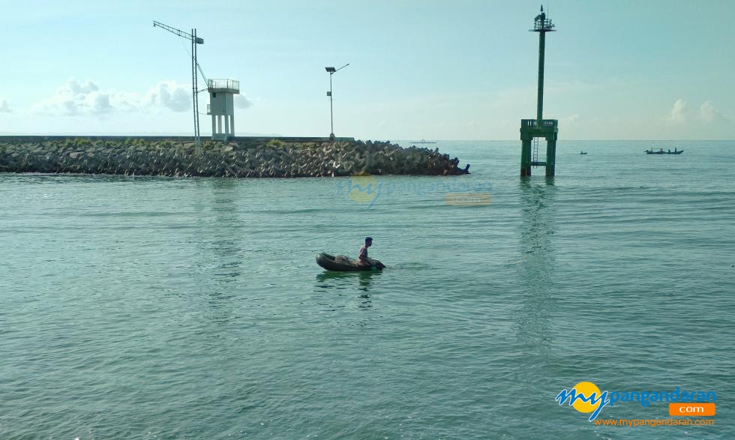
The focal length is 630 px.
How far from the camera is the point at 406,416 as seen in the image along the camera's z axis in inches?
568

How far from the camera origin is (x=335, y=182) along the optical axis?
2881 inches

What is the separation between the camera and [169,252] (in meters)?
34.1

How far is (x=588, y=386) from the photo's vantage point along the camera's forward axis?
1598 centimetres

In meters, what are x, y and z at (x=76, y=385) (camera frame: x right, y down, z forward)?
(-7.51, 4.27, 16.19)

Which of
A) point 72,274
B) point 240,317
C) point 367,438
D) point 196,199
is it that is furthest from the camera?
point 196,199

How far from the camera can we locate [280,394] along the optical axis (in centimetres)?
1567

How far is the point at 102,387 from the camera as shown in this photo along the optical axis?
1611cm

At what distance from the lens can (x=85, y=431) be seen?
45.4 feet

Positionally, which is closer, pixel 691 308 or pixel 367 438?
pixel 367 438

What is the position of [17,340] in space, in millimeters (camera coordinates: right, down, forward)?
(-10990, 3793, 19734)

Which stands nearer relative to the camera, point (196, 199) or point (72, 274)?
point (72, 274)

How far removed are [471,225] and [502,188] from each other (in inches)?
1138

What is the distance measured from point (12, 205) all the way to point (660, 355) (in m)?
53.3

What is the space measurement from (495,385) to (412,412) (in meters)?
2.68

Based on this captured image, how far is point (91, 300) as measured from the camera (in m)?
24.5

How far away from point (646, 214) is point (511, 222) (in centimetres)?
1161

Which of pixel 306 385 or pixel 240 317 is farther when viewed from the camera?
pixel 240 317

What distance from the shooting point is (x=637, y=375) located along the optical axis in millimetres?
16562

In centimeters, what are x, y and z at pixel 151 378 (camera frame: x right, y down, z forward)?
(-575, 421, 1670)

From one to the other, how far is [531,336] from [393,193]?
4551cm

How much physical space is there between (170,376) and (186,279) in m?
11.4

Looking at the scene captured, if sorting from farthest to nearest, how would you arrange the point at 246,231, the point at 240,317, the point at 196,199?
the point at 196,199 > the point at 246,231 > the point at 240,317
